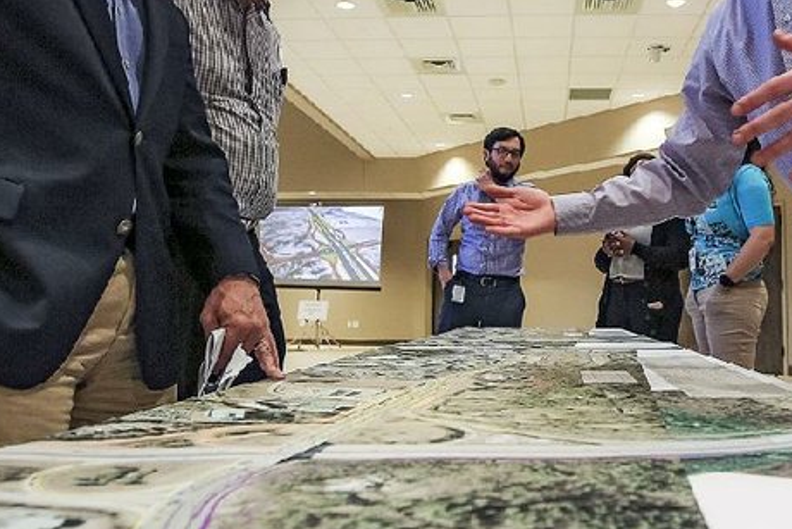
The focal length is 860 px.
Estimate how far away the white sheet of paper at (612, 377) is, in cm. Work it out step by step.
Endpoints: (580, 378), (636, 378)
Real size ≈ 6.7 cm
Size in the image = 636 − 580 = 56 px
Distance from the camera = focal length × real size / size in the image = 860 × 6.7 / 56 = 102.9 cm
